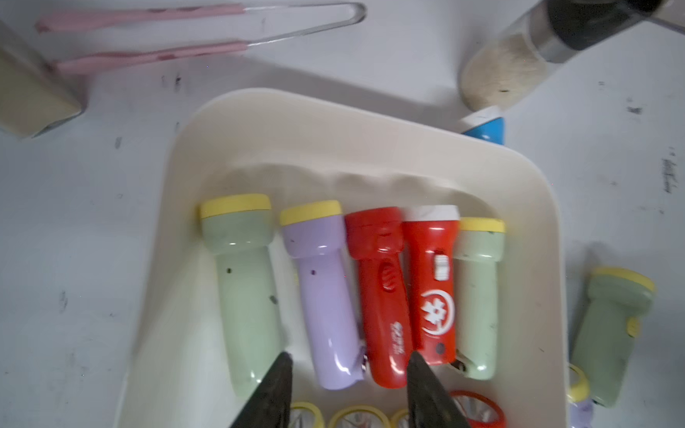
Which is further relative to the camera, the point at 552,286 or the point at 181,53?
the point at 181,53

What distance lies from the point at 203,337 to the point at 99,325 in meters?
0.07

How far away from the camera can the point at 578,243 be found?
0.29 m

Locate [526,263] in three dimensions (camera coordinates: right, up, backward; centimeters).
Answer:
(14.3, -3.6, -19.9)

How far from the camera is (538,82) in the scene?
22.9 centimetres

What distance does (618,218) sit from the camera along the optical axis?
30.7 centimetres

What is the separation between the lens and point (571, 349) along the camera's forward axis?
0.854ft

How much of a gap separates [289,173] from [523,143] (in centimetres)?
26.0

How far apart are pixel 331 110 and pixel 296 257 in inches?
3.58

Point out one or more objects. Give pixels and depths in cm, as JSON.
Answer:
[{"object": "plain red flashlight", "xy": [379, 298], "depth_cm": 18.2}, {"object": "lilac flashlight", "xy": [327, 302], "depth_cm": 17.6}, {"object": "white-headed red flashlight", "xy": [431, 294], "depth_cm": 19.5}]

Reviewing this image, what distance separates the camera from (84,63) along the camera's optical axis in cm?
17.7

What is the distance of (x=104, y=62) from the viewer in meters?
0.19

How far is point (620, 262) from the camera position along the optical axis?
0.30 metres

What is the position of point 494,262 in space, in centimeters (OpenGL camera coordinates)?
(12.3, -3.6, -20.8)

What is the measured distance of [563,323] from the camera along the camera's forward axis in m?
0.17

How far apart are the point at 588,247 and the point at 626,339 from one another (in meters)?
0.09

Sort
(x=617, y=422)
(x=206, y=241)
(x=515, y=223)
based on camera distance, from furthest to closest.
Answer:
1. (x=617, y=422)
2. (x=515, y=223)
3. (x=206, y=241)

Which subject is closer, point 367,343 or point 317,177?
point 367,343
